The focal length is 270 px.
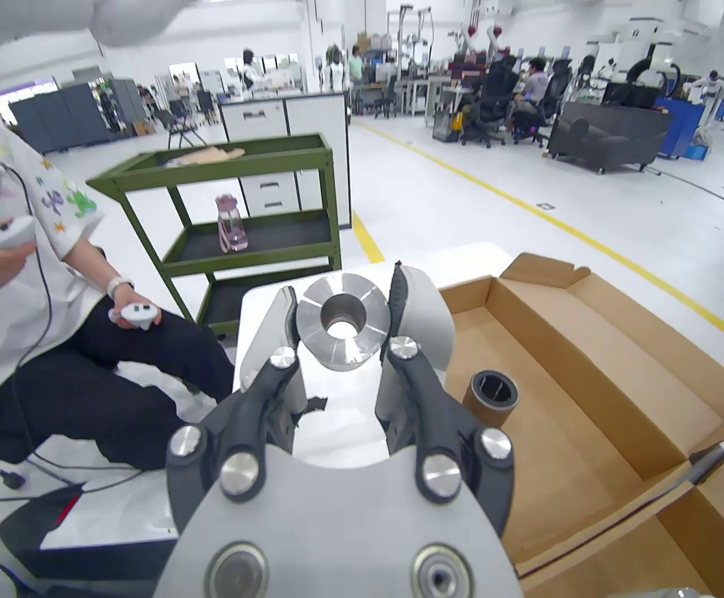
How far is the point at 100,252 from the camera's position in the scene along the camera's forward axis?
65.8cm

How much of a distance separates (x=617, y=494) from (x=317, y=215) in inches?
48.07

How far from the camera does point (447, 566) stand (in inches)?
1.72

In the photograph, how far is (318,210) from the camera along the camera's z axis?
4.072ft

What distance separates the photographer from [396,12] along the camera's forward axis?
483.2 centimetres

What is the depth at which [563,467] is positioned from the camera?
28.1 centimetres

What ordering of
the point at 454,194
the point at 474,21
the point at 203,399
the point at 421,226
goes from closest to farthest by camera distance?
1. the point at 203,399
2. the point at 421,226
3. the point at 454,194
4. the point at 474,21

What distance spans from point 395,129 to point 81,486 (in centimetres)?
550.9

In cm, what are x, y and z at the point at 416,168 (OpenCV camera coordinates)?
(74.1, -130.8, 299.1)

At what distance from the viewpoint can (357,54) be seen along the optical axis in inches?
190.78

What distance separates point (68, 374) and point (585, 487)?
2.820ft

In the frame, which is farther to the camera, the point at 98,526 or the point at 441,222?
the point at 441,222

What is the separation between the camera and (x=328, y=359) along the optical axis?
0.332 feet

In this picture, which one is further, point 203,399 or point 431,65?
point 431,65

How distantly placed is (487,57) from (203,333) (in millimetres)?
5010

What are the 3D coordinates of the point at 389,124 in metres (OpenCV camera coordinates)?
(0.766, -3.111, 5.165)

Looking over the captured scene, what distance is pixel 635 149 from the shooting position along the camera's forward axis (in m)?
2.308
